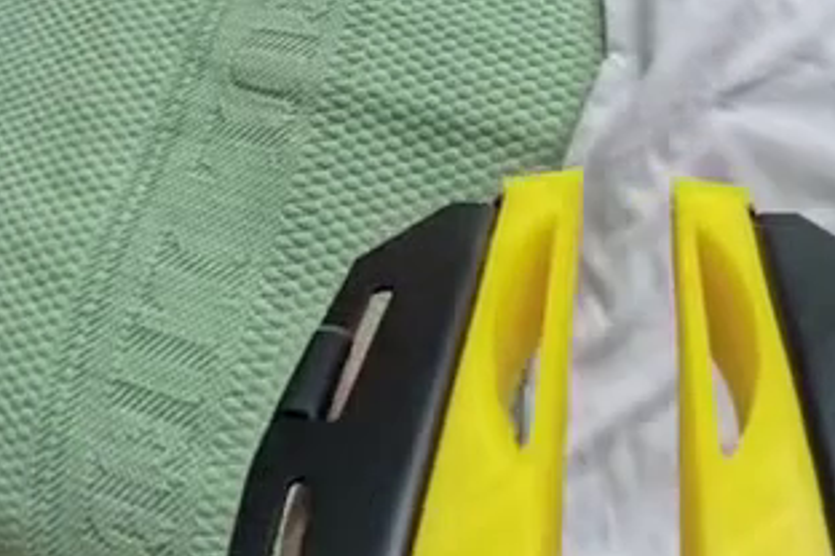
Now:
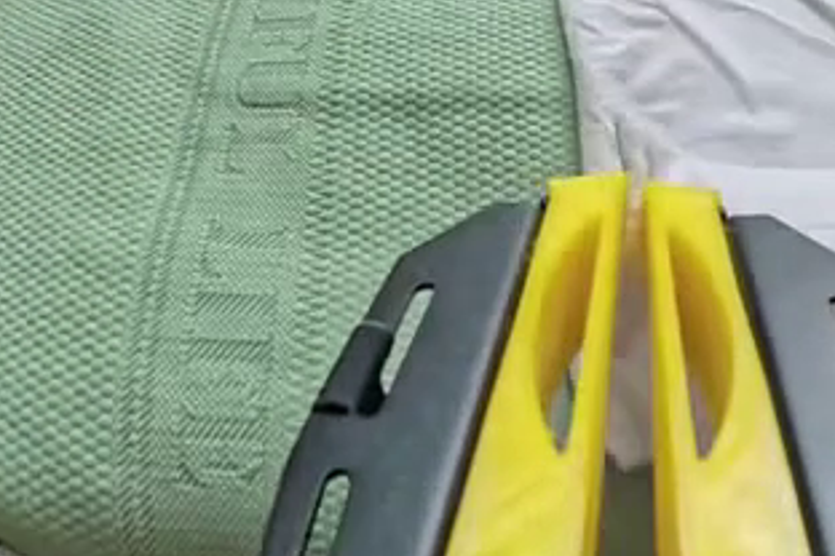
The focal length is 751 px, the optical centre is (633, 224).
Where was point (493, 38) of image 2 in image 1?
[554, 48]
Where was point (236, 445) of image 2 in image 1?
[145, 514]
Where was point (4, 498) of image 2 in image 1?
out of view
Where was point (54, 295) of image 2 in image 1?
out of view
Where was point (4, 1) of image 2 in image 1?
out of view
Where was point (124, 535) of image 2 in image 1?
out of view
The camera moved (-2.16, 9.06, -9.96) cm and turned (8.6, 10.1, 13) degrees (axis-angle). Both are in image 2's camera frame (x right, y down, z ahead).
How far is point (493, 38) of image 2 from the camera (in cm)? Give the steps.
In image 1: (554, 48)
Lens distortion: small
Corrected for the turn = (554, 48) rotated by (-8.6, -10.1, -13) degrees = (394, 196)
Parallax in y = 196 - 38 = 158 px
Pixels from centre = 196 - 224 = -28 px
Depth = (focal length · move down - pixels from centre · move ahead) / parallax = (751 · 9.06 - (-28) · (-9.96)) / 158 = (6804.06 - 278.88) / 158 = 6525.18 / 158 = 41.3 cm
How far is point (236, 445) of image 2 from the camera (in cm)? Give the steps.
In image 1: (145, 514)
Lens distortion: too large to triangulate
Estimated depth ≈ 28.0 cm
